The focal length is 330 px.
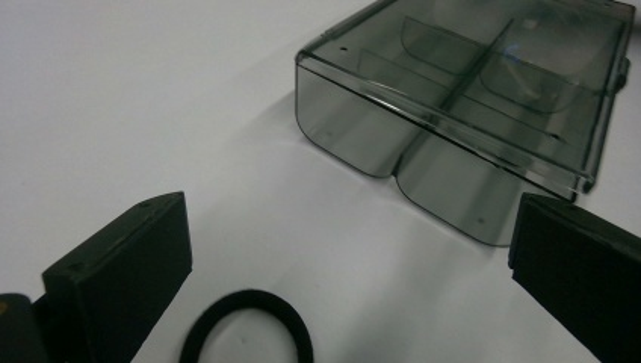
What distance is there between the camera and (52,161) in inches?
6.39

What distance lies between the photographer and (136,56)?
221mm

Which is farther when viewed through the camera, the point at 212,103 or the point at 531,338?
the point at 212,103

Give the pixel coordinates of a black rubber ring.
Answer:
(245, 328)

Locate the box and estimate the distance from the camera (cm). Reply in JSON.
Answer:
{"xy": [469, 99], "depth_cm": 21.4}

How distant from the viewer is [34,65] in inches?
8.11

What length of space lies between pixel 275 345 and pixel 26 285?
3.90 inches

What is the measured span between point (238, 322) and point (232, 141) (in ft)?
0.316

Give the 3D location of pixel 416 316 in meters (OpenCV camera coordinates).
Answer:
(0.038, 0.054, 0.130)

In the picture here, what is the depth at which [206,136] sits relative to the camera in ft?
0.592

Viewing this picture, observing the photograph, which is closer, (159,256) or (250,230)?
(159,256)

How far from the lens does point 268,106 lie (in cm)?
20.1

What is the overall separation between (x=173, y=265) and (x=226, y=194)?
8.0cm

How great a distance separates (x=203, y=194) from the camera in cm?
15.7

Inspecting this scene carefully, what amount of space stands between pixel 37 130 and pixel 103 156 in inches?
1.71

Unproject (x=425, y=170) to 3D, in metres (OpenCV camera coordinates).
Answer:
(0.046, -0.005, 0.145)

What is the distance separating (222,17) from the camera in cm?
26.4

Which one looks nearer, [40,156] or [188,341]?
[188,341]

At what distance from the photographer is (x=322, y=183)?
168mm
